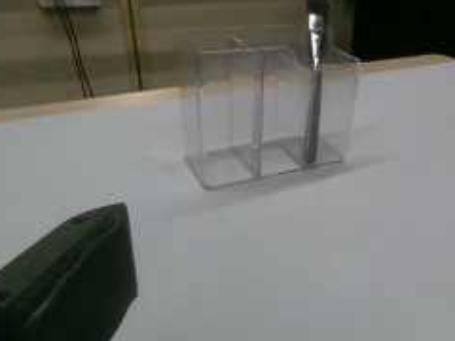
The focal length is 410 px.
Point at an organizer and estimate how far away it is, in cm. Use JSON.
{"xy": [249, 72], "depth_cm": 26.8}
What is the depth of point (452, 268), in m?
0.250
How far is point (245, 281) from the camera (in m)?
0.230
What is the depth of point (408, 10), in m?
1.458
